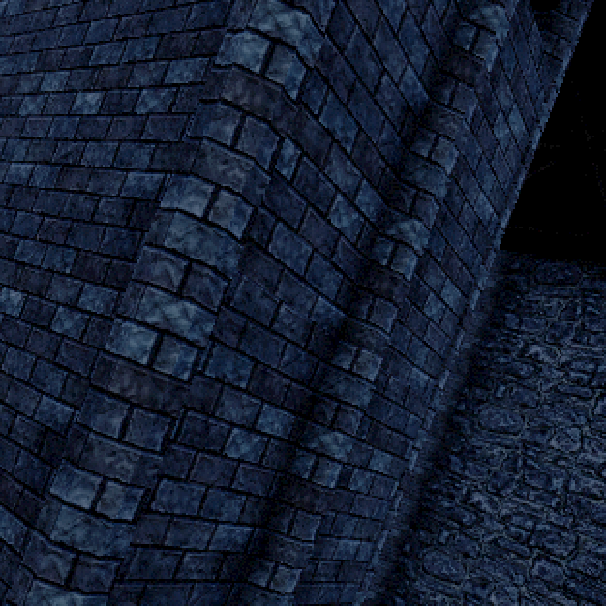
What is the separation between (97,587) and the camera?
109 inches

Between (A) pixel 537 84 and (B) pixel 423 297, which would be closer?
(B) pixel 423 297

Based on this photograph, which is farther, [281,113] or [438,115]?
[438,115]

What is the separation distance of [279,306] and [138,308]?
0.86 metres

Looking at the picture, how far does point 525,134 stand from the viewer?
18.8ft

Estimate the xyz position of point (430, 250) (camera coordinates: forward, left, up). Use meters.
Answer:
(4.81, -0.94, 0.34)

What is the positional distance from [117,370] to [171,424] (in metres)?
0.38

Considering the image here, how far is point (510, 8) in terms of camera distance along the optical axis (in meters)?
4.65

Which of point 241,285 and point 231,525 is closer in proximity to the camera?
point 241,285

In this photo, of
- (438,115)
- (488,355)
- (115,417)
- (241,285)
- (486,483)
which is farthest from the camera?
(488,355)

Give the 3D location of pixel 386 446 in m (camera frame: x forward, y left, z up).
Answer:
(4.85, -0.66, -1.17)

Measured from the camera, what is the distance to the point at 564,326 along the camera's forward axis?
13.6 metres

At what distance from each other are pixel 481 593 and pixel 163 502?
1135cm

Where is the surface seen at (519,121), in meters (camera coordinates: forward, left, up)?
(5.56, -1.76, 1.42)

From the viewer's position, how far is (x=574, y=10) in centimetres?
602

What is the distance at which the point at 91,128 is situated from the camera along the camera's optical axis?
449cm

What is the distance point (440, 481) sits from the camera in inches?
535

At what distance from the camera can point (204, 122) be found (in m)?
3.20

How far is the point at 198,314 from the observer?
304 cm

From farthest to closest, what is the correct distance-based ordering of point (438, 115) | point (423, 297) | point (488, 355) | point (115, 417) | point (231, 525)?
1. point (488, 355)
2. point (423, 297)
3. point (438, 115)
4. point (231, 525)
5. point (115, 417)

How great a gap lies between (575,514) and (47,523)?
11733 millimetres

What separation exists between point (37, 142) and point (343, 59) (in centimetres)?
253

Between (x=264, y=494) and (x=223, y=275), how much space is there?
1445 mm
